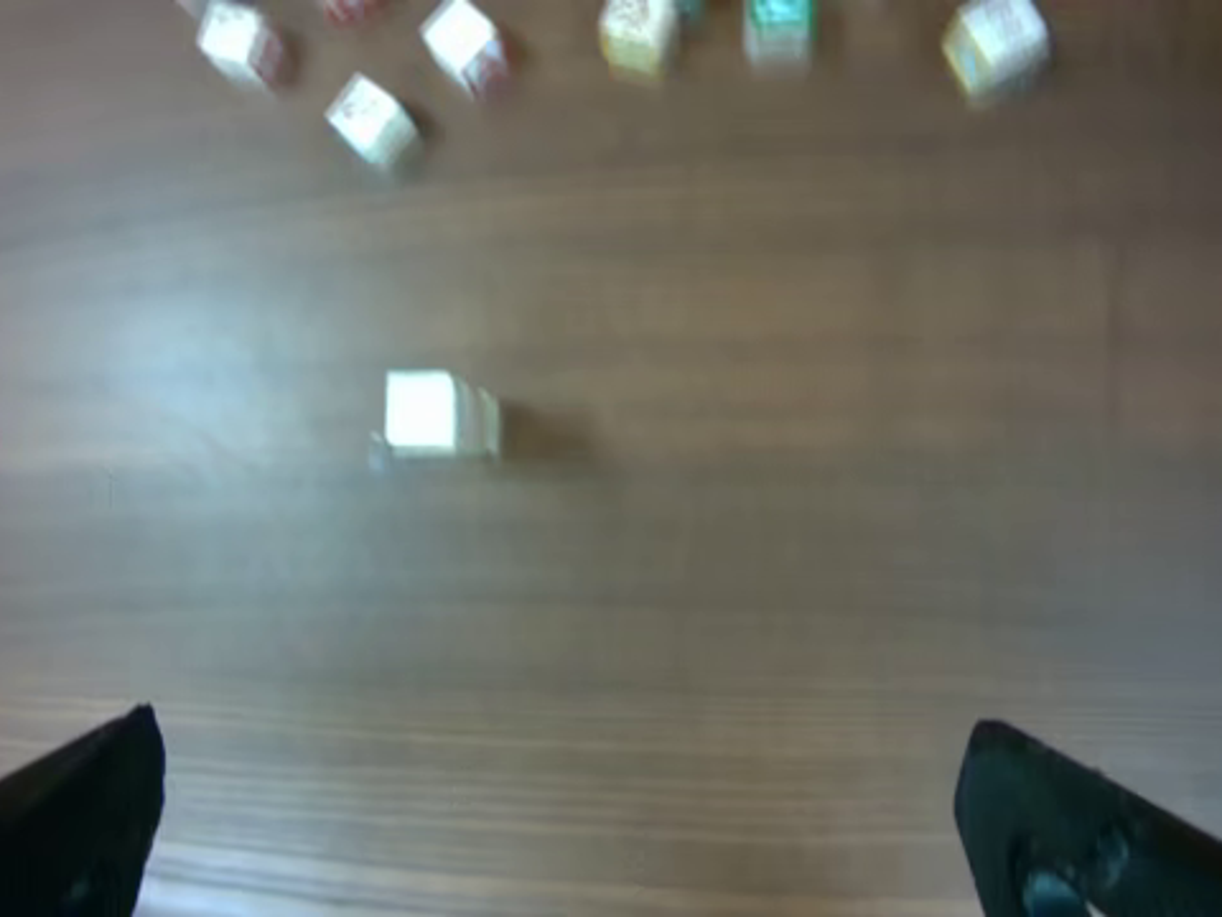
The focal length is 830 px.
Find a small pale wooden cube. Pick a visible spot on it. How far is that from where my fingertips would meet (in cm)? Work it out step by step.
Where the fingertips would meet: pixel (558, 759), depth ≈ 9.5 cm
Small pale wooden cube: pixel (367, 115), depth ≈ 44.3 cm
Forward = object depth - fingertip depth = 44.3 - 9.5 = 34.8 cm
Right of the fingertips ≈ -10.3 cm
Down from the fingertips ≈ -21.8 cm
Straight-line distance = sqrt(forward^2 + right^2 + down^2) = sqrt(34.8^2 + (-10.3)^2 + (-21.8)^2) = 42.3 cm
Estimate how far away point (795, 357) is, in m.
0.427
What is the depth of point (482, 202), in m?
0.461
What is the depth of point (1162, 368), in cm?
39.8
